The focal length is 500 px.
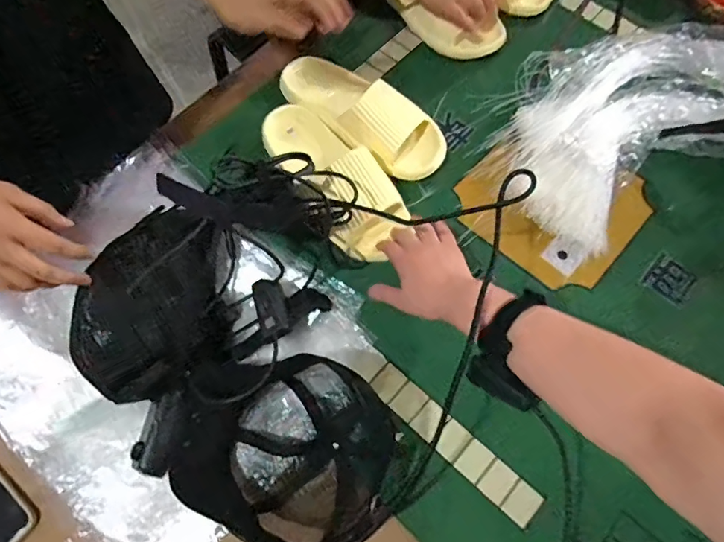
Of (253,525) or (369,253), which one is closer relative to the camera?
(253,525)

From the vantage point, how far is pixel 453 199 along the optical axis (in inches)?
26.46

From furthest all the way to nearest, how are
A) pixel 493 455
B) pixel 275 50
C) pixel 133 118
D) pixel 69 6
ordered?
pixel 275 50 → pixel 133 118 → pixel 69 6 → pixel 493 455

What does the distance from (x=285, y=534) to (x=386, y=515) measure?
0.11 m

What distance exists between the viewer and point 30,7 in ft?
1.92

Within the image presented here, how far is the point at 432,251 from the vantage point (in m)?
0.56

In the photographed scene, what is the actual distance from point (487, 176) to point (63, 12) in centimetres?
57.2

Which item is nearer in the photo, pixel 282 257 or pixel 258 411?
pixel 258 411

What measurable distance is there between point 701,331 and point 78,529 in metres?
0.74

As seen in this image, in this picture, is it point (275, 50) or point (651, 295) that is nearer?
point (651, 295)

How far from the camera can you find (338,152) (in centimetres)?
68.8

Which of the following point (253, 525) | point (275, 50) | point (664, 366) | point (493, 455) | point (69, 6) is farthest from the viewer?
point (275, 50)

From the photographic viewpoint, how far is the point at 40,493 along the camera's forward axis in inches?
21.38

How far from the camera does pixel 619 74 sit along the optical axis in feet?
2.33

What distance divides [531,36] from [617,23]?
13.5 centimetres

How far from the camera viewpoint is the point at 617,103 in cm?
69.2

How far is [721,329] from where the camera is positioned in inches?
24.19

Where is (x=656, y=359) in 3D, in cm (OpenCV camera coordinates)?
(21.6, 6.5, 36.4)

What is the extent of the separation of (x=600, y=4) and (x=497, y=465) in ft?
2.52

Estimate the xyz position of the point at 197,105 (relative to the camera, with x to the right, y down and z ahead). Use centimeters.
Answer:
(-25.0, -25.2, 75.5)

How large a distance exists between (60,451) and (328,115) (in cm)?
52.9

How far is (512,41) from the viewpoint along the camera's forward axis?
2.653 ft

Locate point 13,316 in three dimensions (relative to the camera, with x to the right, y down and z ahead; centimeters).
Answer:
(-41.4, 5.4, 59.0)
